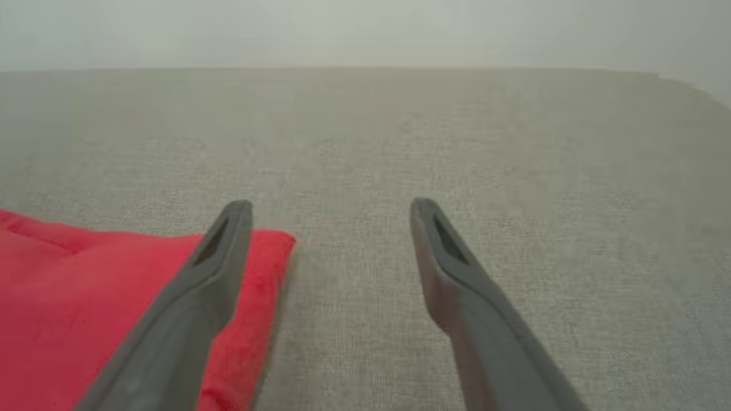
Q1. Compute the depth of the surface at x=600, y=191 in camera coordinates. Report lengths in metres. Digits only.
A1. 0.252

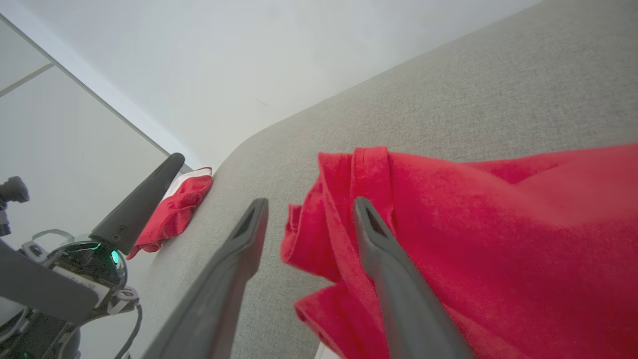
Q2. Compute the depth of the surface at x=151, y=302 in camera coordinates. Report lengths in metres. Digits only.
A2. 0.310

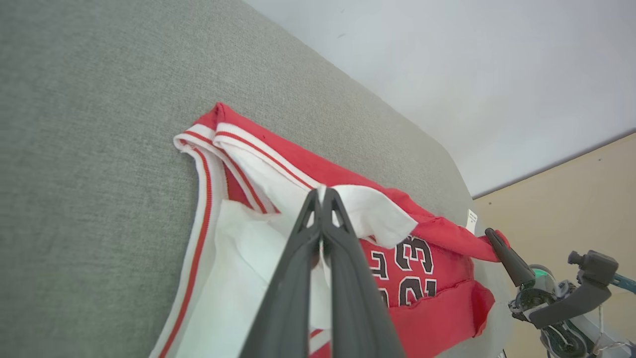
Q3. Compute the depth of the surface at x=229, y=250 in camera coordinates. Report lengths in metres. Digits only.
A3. 0.132

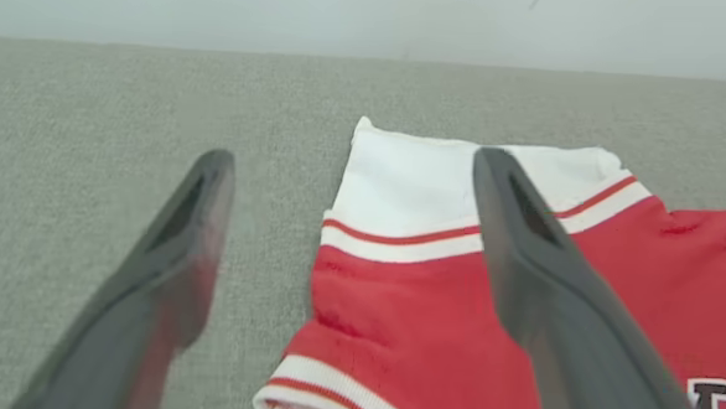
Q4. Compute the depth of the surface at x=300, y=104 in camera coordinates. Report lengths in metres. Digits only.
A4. 0.347

